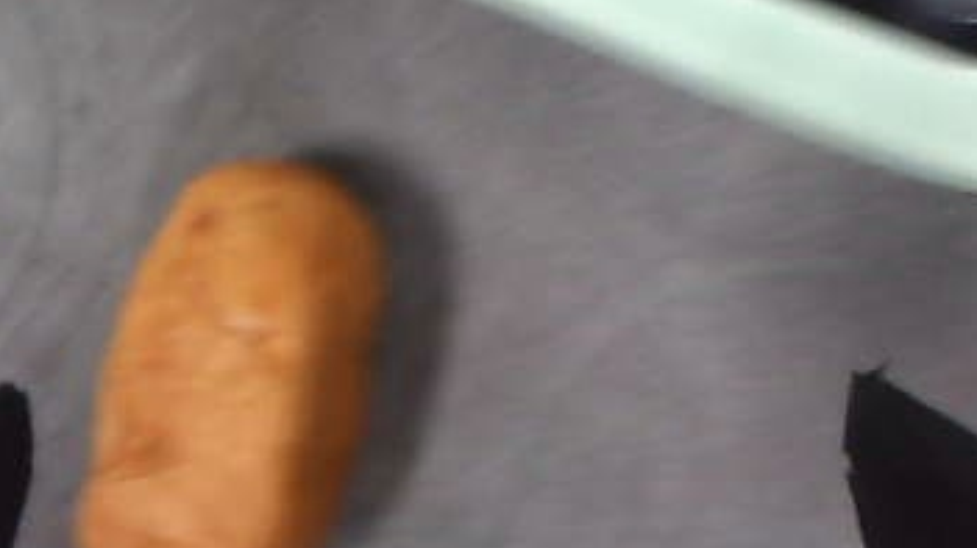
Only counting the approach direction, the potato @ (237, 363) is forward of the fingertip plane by 4 in.
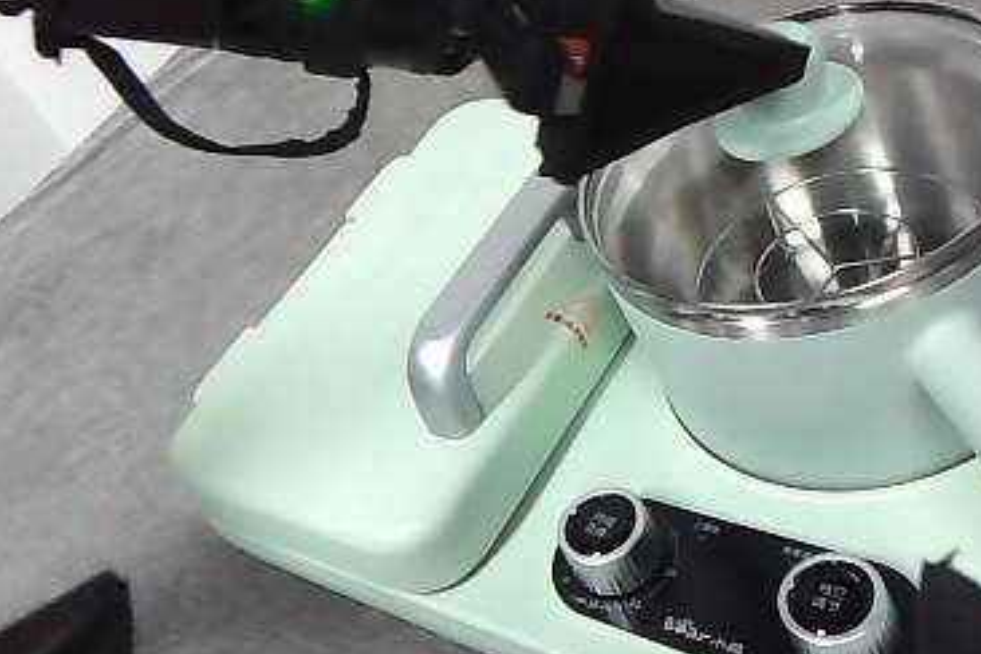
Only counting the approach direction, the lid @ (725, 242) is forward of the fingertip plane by 12 in.
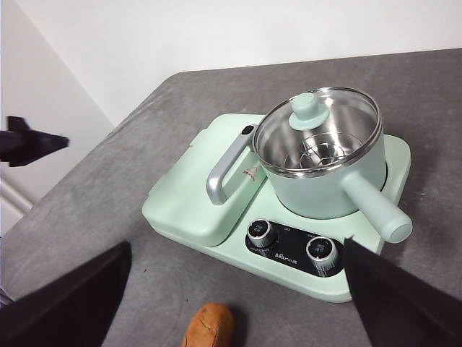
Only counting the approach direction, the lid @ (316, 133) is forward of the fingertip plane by 11 in.
